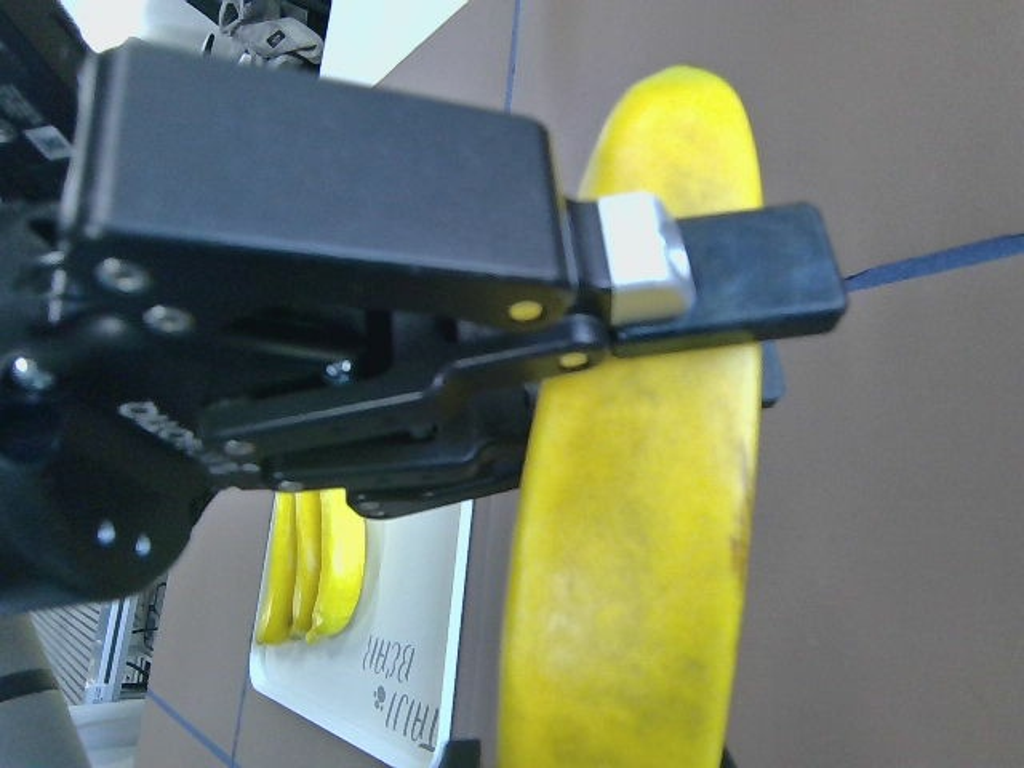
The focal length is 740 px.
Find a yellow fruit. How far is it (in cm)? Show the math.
Position in the image: (343, 528)
Opposite edges: (321, 565), (364, 570)
Size in pixels = sqrt((364 - 321)^2 + (570 - 565)^2) = 43 px
True size ≈ 3.8 cm
Depth = focal length * true size / size in pixels = 740 * 3.8 / 43 = 65.4 cm
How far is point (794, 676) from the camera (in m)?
0.338
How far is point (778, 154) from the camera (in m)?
0.407
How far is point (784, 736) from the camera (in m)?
0.335
